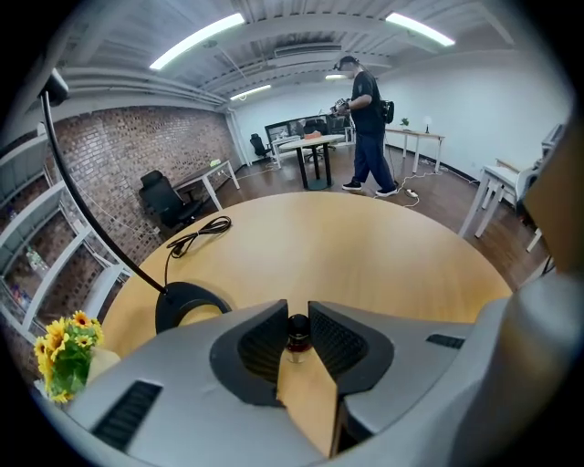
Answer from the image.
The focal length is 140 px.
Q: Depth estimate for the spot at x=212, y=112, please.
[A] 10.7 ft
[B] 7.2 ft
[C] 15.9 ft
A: A
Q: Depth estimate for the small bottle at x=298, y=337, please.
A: 0.3 ft.
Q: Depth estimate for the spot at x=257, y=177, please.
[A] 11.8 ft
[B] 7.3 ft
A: A
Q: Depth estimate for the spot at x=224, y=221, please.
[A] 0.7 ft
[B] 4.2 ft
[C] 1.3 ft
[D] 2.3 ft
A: C
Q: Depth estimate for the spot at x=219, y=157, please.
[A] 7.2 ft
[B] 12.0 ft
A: B
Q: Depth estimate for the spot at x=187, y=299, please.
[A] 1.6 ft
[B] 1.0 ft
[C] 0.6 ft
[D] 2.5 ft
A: C
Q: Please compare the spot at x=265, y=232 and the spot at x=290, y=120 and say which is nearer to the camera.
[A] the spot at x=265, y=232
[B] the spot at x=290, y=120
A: A
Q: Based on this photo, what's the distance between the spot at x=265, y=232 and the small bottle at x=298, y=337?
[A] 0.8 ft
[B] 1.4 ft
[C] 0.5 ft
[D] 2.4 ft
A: A
